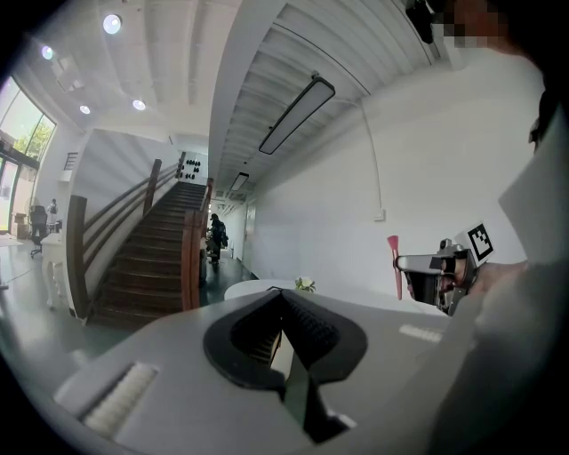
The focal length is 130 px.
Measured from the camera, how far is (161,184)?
2845 millimetres

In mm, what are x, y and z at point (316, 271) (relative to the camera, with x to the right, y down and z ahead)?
(400, 539, 1476)

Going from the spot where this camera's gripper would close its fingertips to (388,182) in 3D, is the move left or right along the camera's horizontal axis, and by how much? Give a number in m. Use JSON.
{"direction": "right", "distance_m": 0.828}

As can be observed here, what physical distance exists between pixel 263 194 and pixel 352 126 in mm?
2446

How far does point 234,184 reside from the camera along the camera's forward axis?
123.78 inches

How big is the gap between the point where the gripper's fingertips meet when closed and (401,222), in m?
1.075

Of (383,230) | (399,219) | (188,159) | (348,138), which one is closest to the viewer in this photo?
(399,219)

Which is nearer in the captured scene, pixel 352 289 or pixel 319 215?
pixel 352 289

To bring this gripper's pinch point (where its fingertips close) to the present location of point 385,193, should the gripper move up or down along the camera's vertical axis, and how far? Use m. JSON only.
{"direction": "up", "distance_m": 0.304}

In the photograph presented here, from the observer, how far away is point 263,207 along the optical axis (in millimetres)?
3169

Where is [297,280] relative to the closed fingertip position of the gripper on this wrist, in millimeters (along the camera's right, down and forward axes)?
(85, 287, 675)

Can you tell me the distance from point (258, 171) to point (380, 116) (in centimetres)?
267.4

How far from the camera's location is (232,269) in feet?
12.506

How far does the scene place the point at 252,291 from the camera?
2.707ft

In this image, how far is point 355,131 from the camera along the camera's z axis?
1.133 metres

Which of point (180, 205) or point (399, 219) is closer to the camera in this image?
point (399, 219)

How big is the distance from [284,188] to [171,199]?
3.182 meters

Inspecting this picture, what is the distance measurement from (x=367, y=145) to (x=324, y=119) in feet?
2.531

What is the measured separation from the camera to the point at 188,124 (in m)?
3.780

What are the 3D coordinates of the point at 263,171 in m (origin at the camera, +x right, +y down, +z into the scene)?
(-0.452, -1.290, 3.110)

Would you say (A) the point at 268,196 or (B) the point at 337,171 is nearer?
(B) the point at 337,171

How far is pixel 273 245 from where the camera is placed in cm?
250.8

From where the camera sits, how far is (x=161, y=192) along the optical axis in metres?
2.908

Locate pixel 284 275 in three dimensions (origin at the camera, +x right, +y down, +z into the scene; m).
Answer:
(0.043, 0.801, 2.062)

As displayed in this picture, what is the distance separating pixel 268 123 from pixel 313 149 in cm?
71.4

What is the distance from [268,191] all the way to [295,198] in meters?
1.191

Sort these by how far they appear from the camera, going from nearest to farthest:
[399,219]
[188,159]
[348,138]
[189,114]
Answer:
[399,219] → [348,138] → [189,114] → [188,159]
